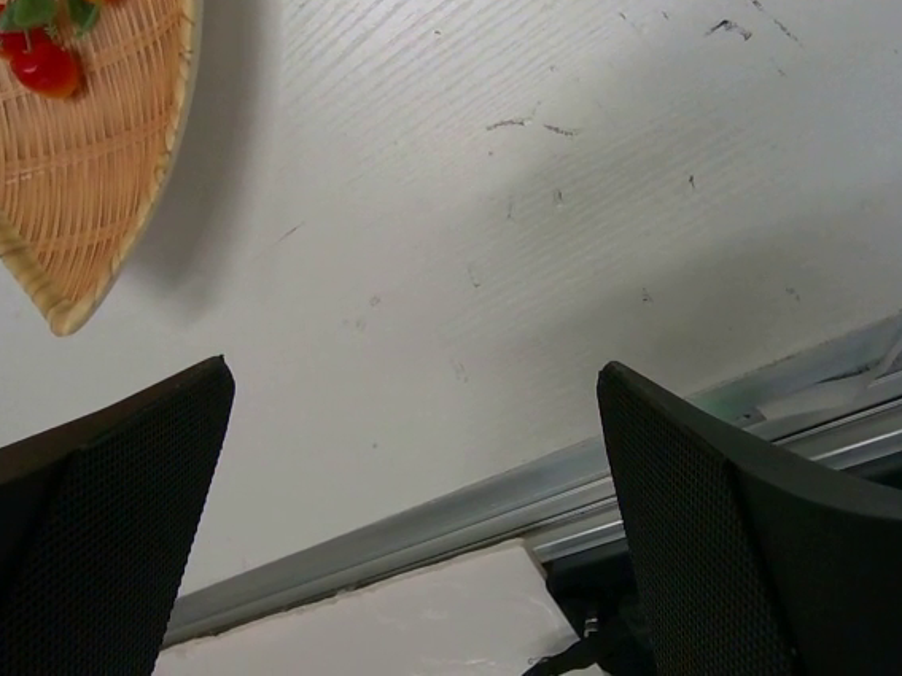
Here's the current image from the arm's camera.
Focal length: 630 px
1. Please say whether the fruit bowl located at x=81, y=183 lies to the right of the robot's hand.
no
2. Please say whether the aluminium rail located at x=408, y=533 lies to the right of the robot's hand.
no
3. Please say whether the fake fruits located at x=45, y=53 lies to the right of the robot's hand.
no
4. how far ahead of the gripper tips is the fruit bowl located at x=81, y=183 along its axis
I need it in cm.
Approximately 14.9 cm.
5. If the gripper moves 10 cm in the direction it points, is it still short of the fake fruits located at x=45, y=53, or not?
yes
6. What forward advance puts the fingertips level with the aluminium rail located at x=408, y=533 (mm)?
36 mm or so.
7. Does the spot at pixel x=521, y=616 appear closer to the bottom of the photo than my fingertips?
Yes.
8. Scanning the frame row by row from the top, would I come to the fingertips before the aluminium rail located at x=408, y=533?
Yes.
